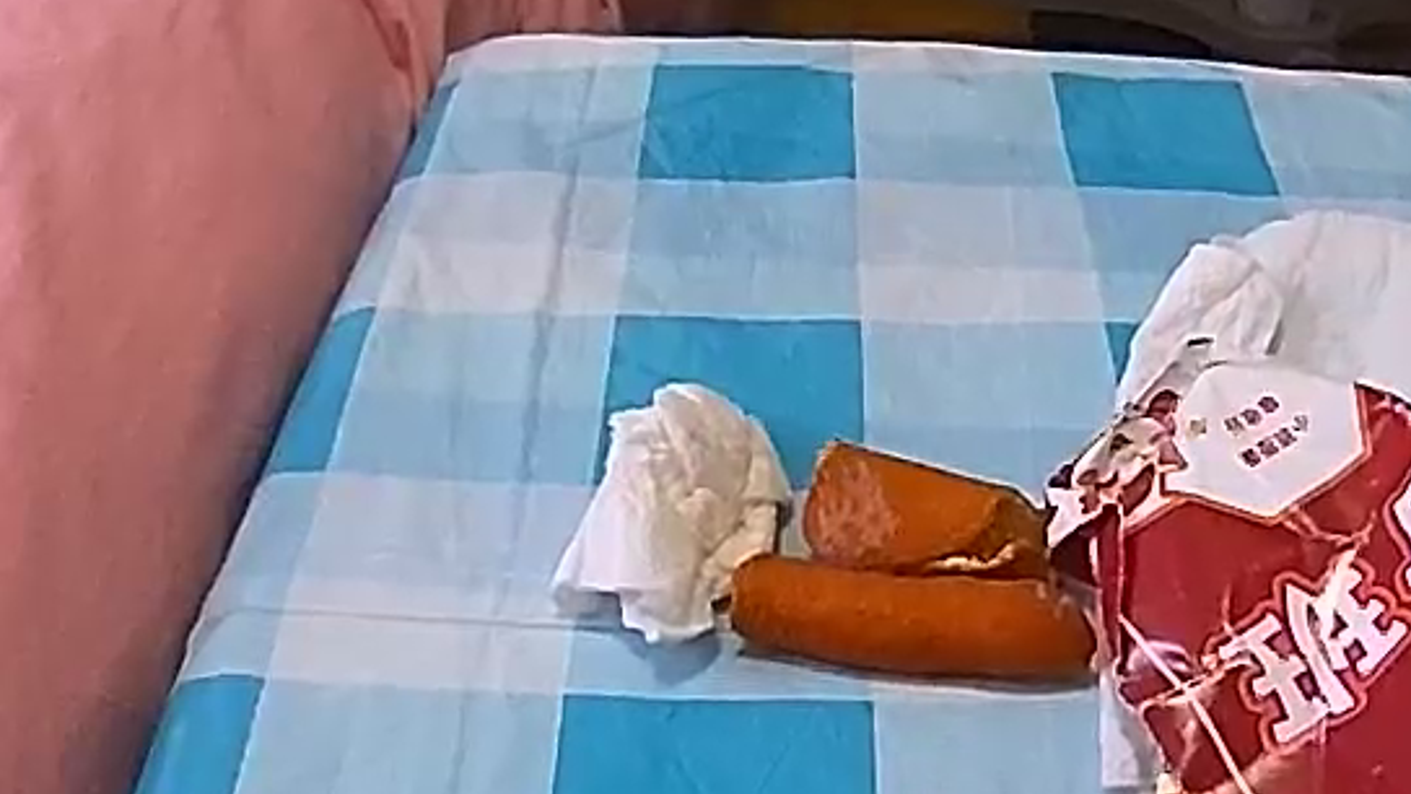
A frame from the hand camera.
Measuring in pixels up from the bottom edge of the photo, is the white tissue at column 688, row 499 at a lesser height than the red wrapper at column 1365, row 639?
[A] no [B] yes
[A] no
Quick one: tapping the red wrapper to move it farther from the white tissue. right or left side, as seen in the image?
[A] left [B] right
[A] left
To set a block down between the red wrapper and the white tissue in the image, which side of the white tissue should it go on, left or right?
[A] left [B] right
[B] right
